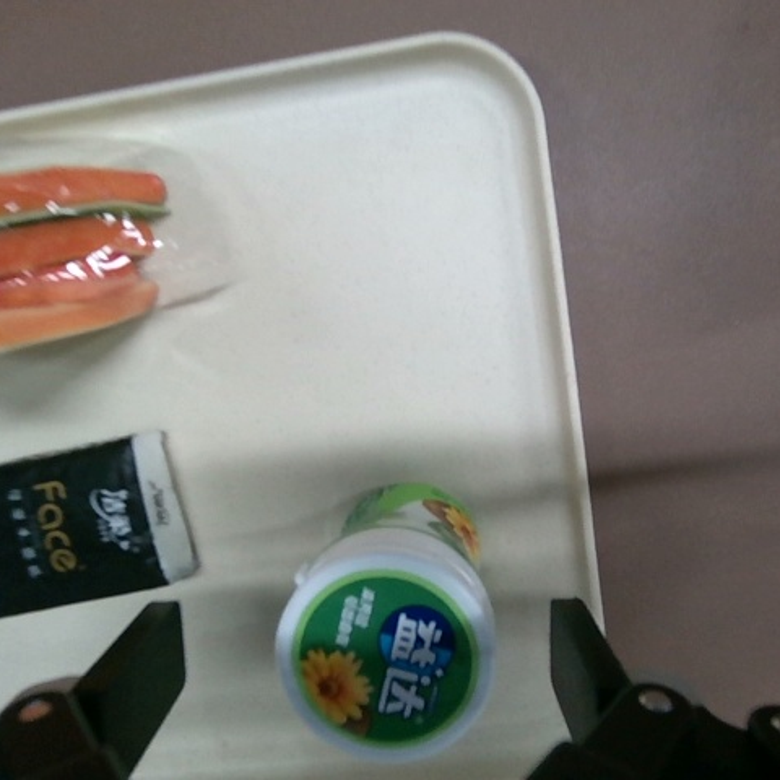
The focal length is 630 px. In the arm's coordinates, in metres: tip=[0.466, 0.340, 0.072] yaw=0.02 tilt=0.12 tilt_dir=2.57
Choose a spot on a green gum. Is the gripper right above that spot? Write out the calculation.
Green gum: at (385, 639)
Going straight down, the gripper lands at: (372, 606)
Gap right in the image ≈ 0.005 m
Gap up in the image ≈ -0.005 m
Image right, in the arm's axes = (cos(yaw), sin(yaw)) = (cos(0.02), sin(0.02)) = (1.000, 0.020)
Image up, in the arm's axes = (-sin(yaw), cos(yaw)) = (-0.020, 1.000)
Move = gap right × image right + gap up × image up = 0.005 × (1.000, 0.020) + (-0.005) × (-0.020, 1.000) = (0.005, -0.005) m
Goal = tip + move = (0.466, 0.340) + (0.005, -0.005) = (0.471, 0.335) m
Length of the move = √(0.005² + (-0.005)²) = 0.007 m
Lined up (within 0.02 m)? 0.007 < 0.02, so yes
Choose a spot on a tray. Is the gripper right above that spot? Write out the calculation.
Tray: at (535, 244)
Going straight down, the gripper lands at: (372, 606)
Gap right in the image ≈ 0.048 m
Gap up in the image ≈ 0.100 m
Image right, in the arm's axes = (cos(yaw), sin(yaw)) = (cos(0.02), sin(0.02)) = (1.000, 0.020)
Image up, in the arm's axes = (-sin(yaw), cos(yaw)) = (-0.020, 1.000)
Move = gap right × image right + gap up × image up = 0.048 × (1.000, 0.020) + 0.100 × (-0.020, 1.000) = (0.046, 0.101) m
Goal = tip + move = (0.466, 0.340) + (0.046, 0.101) = (0.512, 0.441) m
Length of the move = √(0.046² + 0.101²) = 0.111 m
Lined up (within 0.02 m)? 0.111 ≥ 0.02, so no
